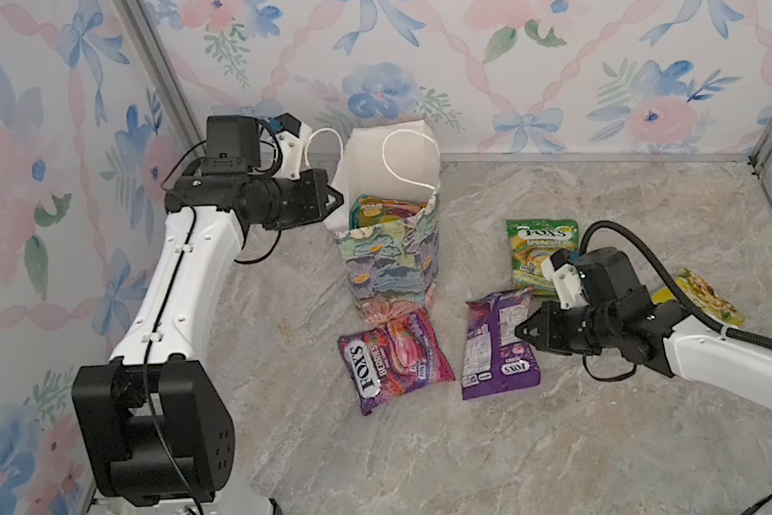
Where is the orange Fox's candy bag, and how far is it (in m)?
(366, 212), 0.981 m
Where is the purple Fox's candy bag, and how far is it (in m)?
(398, 355), 0.912 m
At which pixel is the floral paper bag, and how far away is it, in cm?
(385, 194), 100.6 cm
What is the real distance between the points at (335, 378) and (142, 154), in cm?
54.3
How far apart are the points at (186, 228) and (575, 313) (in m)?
0.492
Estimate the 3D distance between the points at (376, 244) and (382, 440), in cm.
29.5
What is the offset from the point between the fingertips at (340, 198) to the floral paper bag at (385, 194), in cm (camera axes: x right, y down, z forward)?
4.8, -1.2, 15.6
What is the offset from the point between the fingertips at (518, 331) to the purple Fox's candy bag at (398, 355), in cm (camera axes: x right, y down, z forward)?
-18.5, 4.2, 2.8
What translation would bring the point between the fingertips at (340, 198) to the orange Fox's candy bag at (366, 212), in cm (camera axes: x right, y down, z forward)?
1.8, 1.9, 13.1
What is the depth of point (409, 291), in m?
0.938
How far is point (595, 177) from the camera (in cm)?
120.4
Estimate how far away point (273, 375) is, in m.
0.931
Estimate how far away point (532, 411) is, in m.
0.893
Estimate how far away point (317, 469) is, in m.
0.839
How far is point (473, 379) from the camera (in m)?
0.902
